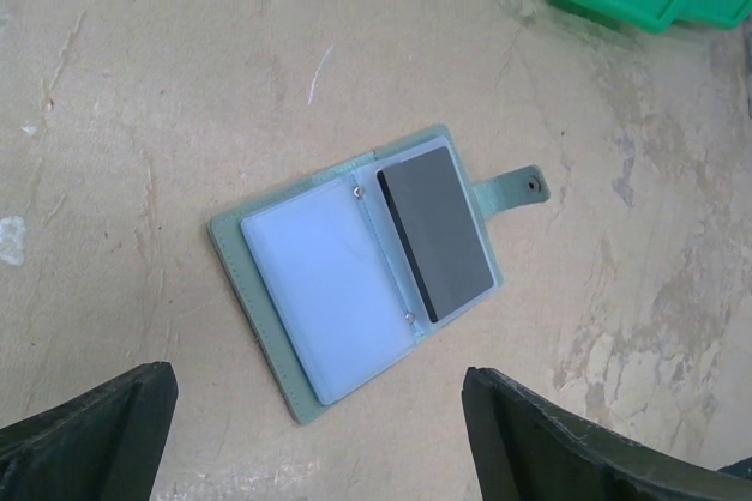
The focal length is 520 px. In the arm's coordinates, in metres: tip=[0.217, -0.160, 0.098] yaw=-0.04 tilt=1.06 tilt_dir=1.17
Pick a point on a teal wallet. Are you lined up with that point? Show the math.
Teal wallet: at (356, 252)
Spot straight below the gripper: (214, 365)
Error right in the image ≈ 0.066 m
Error up in the image ≈ 0.056 m
Image right, in the arm's axes = (cos(yaw), sin(yaw)) = (cos(-0.04), sin(-0.04)) = (0.999, -0.040)
Image up, in the arm's axes = (-sin(yaw), cos(yaw)) = (0.040, 0.999)
Move = error right × image right + error up × image up = 0.066 × (0.999, -0.040) + 0.056 × (0.040, 0.999) = (0.068, 0.053) m
Goal = tip + move = (0.217, -0.160) + (0.068, 0.053) = (0.285, -0.107) m
Distance to move = √(0.068² + 0.053²) = 0.086 m
Lined up (within 0.02 m)? 0.086 ≥ 0.02, so no
